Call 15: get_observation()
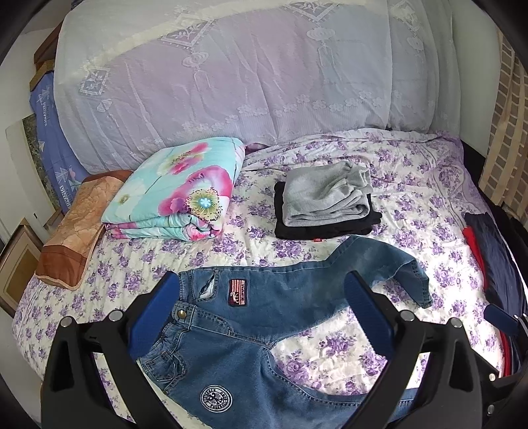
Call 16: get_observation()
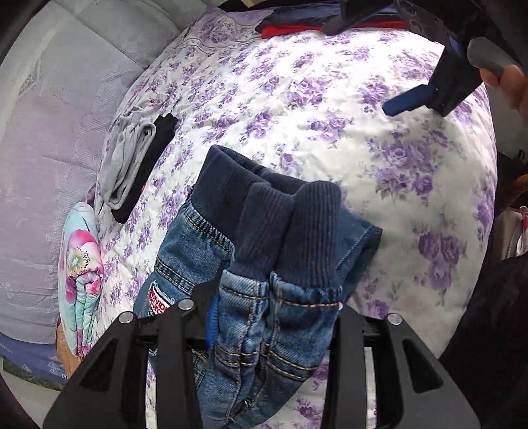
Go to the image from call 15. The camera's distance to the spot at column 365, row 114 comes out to 609 mm.
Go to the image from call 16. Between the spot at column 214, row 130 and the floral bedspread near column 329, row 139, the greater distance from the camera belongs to the spot at column 214, row 130.
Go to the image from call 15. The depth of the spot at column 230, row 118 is 706 mm.
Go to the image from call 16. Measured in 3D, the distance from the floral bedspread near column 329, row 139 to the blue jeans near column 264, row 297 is 173 mm.
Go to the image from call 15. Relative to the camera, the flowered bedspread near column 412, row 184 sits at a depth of 585 mm.
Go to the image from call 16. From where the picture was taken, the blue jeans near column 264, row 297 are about 75 mm away.
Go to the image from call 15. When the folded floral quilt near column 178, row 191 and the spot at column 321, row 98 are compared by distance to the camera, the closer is the folded floral quilt near column 178, row 191.
